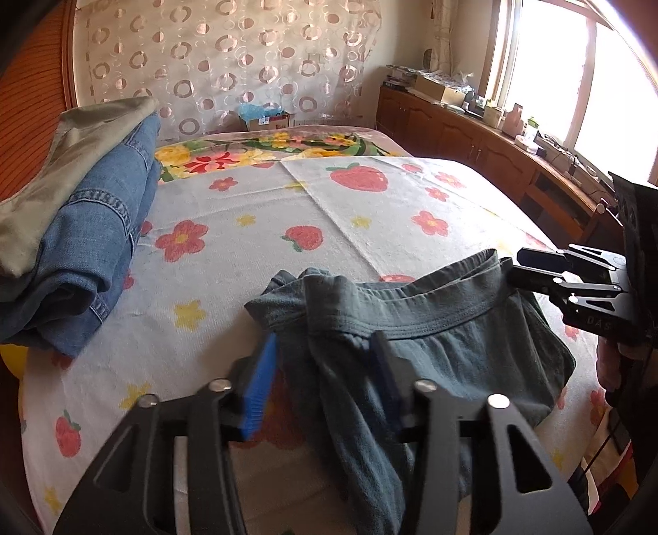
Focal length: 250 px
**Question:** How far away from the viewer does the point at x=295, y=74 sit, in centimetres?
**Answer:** approximately 144.4 cm

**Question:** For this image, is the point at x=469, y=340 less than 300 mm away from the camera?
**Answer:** yes

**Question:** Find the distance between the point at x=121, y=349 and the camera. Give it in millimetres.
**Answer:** approximately 136 mm

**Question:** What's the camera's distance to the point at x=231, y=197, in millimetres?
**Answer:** approximately 251 mm

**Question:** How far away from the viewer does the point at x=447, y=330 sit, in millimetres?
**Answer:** approximately 158 mm

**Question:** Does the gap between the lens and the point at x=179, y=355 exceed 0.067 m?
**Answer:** yes

